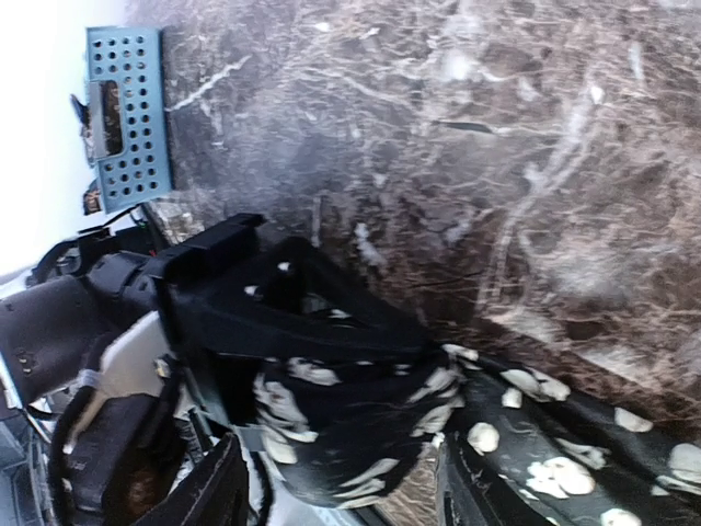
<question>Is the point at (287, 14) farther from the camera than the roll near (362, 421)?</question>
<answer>Yes</answer>
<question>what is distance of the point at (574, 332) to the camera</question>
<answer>9.0 centimetres</answer>
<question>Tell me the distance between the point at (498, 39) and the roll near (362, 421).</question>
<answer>11.3 centimetres</answer>
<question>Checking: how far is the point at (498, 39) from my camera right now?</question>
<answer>8.3 centimetres</answer>
